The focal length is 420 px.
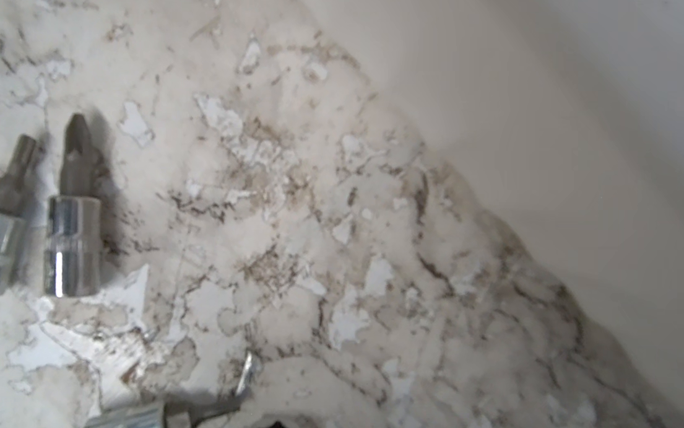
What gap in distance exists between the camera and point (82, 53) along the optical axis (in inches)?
3.47

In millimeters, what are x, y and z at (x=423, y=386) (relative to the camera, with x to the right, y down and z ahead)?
(18, 38, 100)

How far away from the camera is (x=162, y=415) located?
0.083 metres

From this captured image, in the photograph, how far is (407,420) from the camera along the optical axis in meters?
0.099

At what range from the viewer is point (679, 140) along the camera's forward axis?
0.108 meters

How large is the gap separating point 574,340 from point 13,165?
0.132 m

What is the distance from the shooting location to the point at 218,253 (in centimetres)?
9.3

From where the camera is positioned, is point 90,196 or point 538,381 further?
point 538,381

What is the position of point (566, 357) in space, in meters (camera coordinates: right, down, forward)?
(0.051, 0.031, 0.107)

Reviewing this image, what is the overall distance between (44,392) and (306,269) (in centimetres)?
6.8

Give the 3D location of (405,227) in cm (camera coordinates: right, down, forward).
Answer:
(1.4, 0.3, 10.0)

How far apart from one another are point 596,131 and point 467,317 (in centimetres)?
4.7

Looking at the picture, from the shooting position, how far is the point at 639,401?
0.358ft

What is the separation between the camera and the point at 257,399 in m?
0.093

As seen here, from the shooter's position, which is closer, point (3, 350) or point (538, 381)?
point (3, 350)

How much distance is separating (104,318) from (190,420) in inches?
1.17

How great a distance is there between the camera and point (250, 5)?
0.312 feet

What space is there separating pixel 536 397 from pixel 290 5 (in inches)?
4.00

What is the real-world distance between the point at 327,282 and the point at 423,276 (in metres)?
0.022

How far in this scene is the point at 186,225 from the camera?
0.091m

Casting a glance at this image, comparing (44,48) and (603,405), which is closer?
(44,48)
